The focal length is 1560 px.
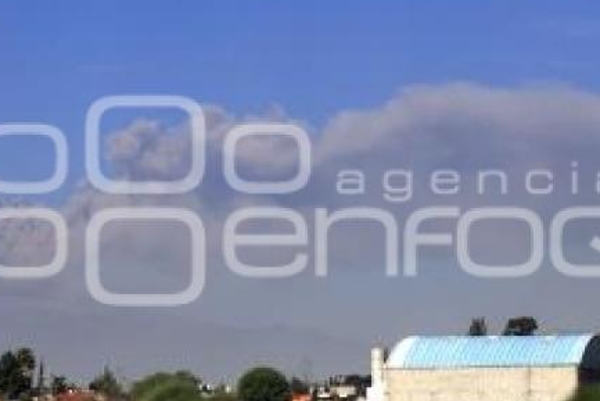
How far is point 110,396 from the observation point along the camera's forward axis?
57.5 metres

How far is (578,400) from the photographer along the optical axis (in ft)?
5.58

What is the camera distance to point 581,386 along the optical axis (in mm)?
1763

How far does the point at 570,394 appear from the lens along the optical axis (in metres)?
1.76

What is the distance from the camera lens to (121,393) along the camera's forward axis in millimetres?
51896
